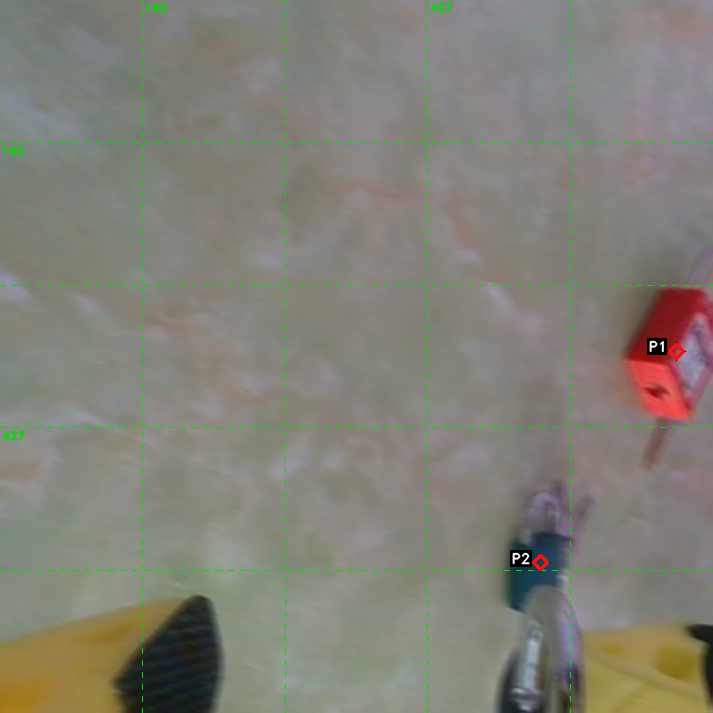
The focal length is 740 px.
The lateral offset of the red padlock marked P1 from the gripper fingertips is 8.8 centimetres to the right.
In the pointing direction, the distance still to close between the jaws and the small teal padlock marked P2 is 13.1 centimetres.
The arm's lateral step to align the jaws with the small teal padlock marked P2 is 2.7 centimetres to the right.
